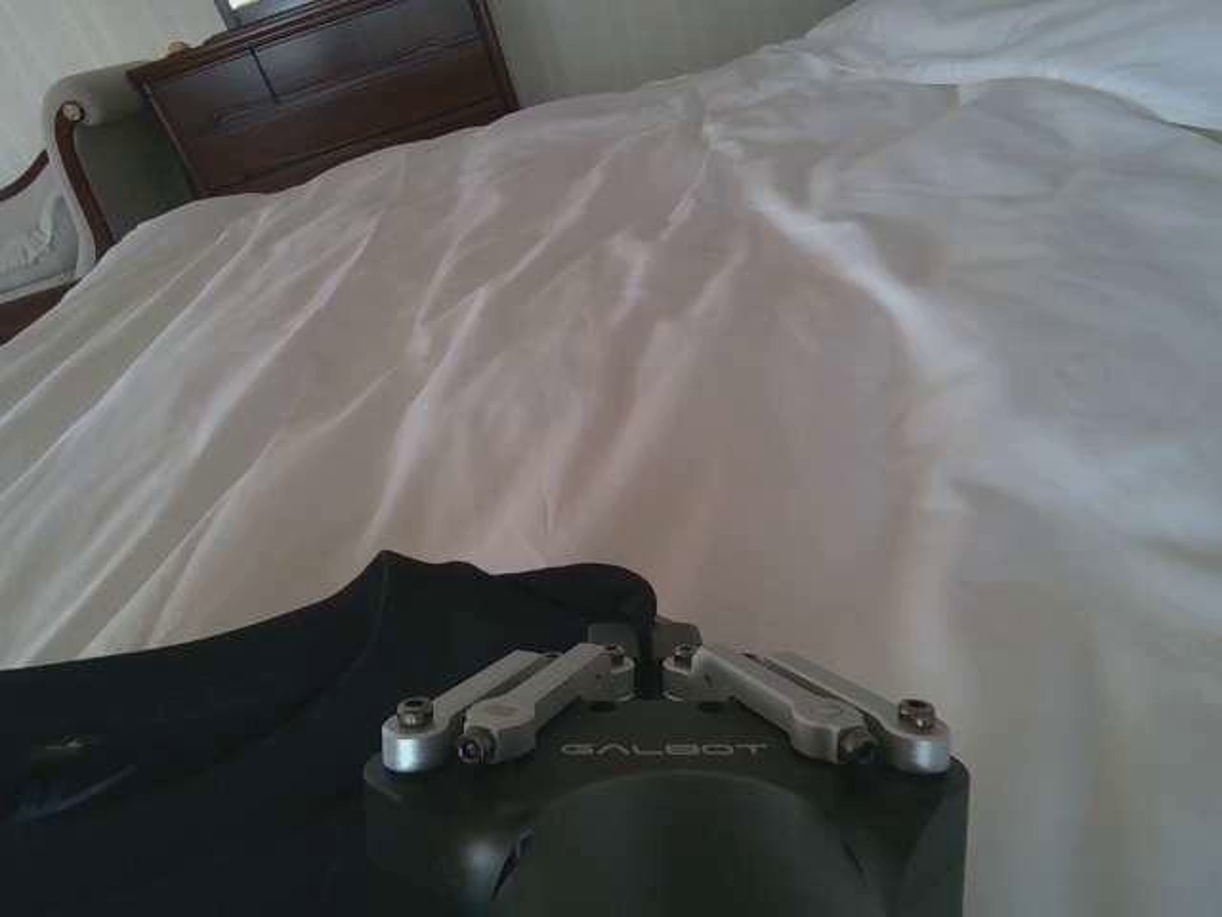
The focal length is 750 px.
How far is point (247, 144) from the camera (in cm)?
243.8
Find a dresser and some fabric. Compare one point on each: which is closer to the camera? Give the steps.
Dresser: at (319, 85), depth ~ 237.5 cm
Fabric: at (226, 746), depth ~ 24.3 cm
Depths: 24.3 < 237.5
Closer to the camera: fabric
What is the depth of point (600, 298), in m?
0.485
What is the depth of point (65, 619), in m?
0.356
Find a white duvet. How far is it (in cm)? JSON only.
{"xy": [812, 339], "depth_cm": 38.4}
